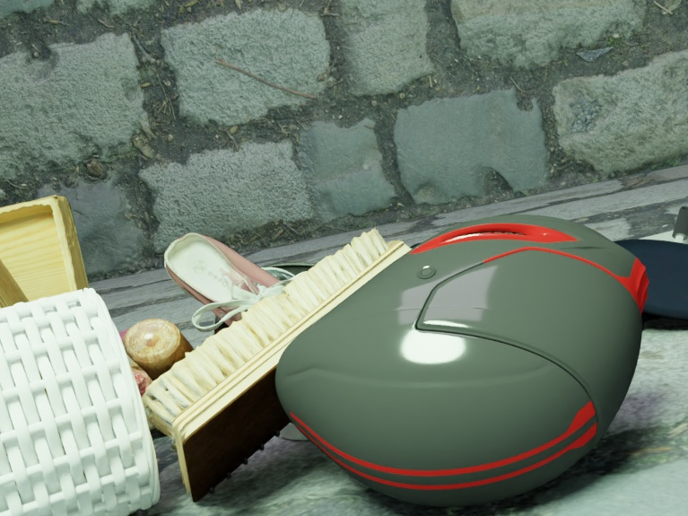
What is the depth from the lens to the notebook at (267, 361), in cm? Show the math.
Edges: (177, 454), (408, 251)
Actual size across the line of sight ≈ 24.2 cm
Size in pixels = √((408 − 177)² + (454 − 251)²) = 308 px
Focal length ≈ 820 px
Distance = focal length × actual size ÷ size in pixels = 820 × 24.2 ÷ 308 = 64.4 cm
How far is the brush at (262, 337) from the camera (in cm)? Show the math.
Edges: (149, 424), (380, 234)
Actual size across the line of sight ≈ 25.4 cm
Size in pixels = √((380 − 149)² + (424 − 234)²) = 299 px
Distance = focal length × actual size ÷ size in pixels = 820 × 25.4 ÷ 299 = 69.7 cm
